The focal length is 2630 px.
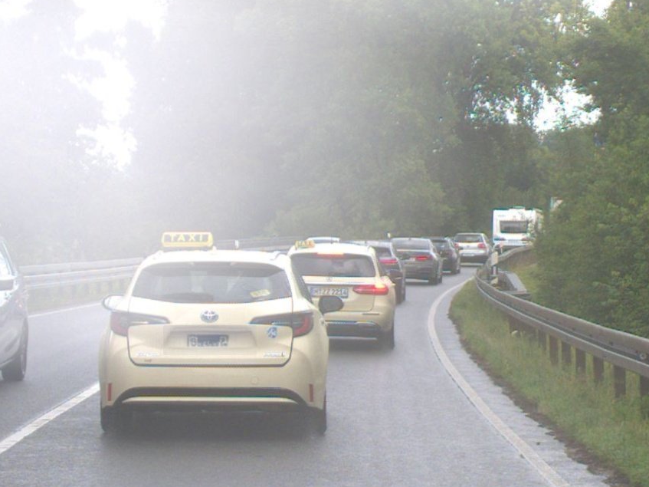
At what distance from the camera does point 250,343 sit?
1929 centimetres

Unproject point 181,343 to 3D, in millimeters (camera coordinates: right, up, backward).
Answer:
(-1048, -731, -19292)

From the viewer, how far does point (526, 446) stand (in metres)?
19.8

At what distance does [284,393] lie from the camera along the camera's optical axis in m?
19.2

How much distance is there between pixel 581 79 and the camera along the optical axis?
68637mm

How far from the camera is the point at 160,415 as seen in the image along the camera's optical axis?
19.4 m

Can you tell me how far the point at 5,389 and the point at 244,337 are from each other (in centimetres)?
758

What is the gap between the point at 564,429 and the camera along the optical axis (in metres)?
21.6

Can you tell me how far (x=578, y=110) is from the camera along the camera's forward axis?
57.7 meters

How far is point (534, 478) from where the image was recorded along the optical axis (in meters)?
17.0

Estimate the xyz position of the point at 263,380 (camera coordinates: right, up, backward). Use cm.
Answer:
(-45, -100, -1920)

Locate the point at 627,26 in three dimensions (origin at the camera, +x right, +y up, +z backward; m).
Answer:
(6.88, 4.88, -59.84)

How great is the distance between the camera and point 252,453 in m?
18.9
